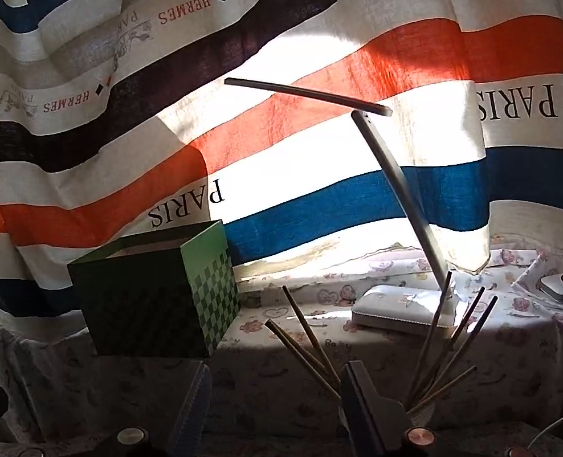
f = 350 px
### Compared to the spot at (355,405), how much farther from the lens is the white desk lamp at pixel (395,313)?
~27.3 centimetres

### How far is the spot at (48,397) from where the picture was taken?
~48.2 centimetres

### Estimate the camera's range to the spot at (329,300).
~46.5 centimetres

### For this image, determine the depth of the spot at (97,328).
~39.2 centimetres

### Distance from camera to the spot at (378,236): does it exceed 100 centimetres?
No

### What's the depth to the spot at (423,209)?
~36.0 centimetres

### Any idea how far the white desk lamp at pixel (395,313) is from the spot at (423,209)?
~11.7 centimetres

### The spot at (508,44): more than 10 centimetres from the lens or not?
Yes

